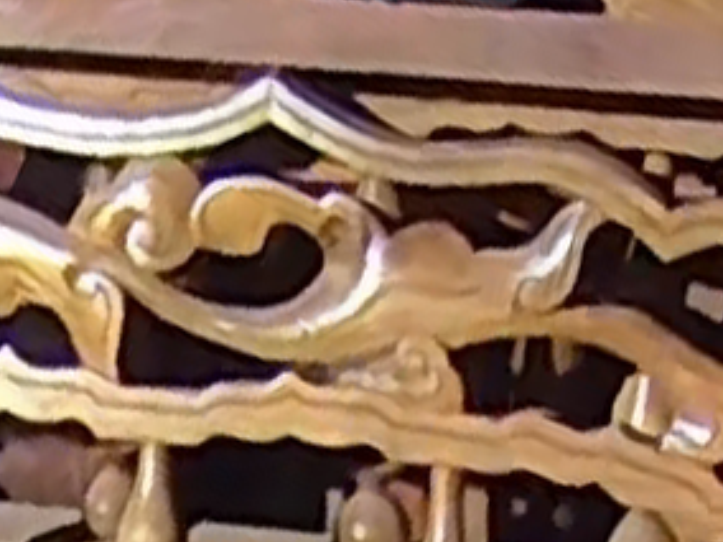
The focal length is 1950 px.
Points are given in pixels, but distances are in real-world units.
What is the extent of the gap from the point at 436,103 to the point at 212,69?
0.083 m

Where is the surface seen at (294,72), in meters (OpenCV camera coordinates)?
(-0.025, -0.073, 0.718)

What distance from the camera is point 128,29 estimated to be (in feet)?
2.398

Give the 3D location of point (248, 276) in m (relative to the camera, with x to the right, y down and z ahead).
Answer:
(-0.042, 0.002, 0.718)

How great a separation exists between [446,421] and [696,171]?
143mm

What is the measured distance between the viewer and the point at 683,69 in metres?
0.671

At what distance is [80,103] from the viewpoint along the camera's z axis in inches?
29.25

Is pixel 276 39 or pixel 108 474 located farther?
pixel 108 474

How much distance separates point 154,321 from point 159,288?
0.015m

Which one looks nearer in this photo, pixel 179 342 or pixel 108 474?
pixel 179 342

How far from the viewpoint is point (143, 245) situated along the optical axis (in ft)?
2.391

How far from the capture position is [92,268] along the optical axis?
2.351ft

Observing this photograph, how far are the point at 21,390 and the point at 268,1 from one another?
0.171 metres

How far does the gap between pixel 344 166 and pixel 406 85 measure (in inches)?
1.50

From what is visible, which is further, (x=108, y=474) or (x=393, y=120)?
(x=108, y=474)

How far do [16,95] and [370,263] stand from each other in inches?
6.05

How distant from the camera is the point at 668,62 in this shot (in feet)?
2.196

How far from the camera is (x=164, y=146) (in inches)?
28.49

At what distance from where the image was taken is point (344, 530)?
0.805m

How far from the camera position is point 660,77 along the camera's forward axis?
2.220ft

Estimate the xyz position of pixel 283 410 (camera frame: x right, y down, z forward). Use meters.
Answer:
(-0.028, 0.050, 0.700)
